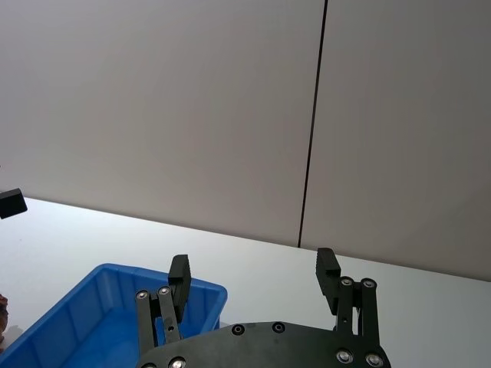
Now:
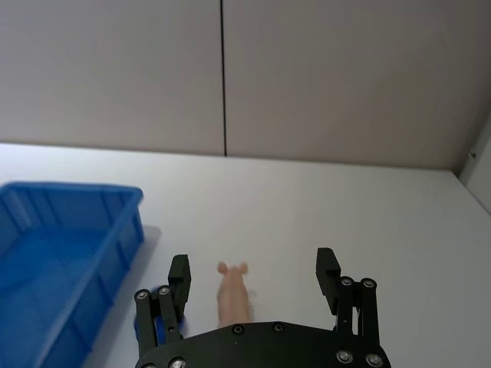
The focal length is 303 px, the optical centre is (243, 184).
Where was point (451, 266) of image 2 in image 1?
out of view
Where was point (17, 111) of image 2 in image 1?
[111, 183]
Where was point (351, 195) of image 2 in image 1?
[446, 315]
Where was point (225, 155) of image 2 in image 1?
[299, 246]
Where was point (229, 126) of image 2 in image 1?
[307, 218]
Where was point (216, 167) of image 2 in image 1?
[291, 260]
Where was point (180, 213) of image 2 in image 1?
[255, 312]
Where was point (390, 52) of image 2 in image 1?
out of view
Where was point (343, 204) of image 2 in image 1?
[437, 326]
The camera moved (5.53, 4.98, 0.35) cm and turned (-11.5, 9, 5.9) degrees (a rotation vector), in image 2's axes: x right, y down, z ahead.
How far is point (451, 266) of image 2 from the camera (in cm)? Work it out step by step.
Same point in image 1: out of view, so can't triangulate
Estimated depth ≈ 37.9 cm
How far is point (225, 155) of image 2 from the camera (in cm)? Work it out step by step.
Same point in image 1: (299, 246)
Lens distortion: small
Corrected for the turn = (299, 246) rotated by (11.5, -9, -5.9) degrees = (253, 180)
Parallax in x = 253 - 225 = 28 px
Pixels from centre = 253 - 243 = 10 px
Depth = (focal length * move right - pixels from centre * move ahead) / parallax = (303 * 5.53 - 10 * 0.35) / 28 = (1675.59 - 3.5) / 28 = 1672.09 / 28 = 59.7 cm
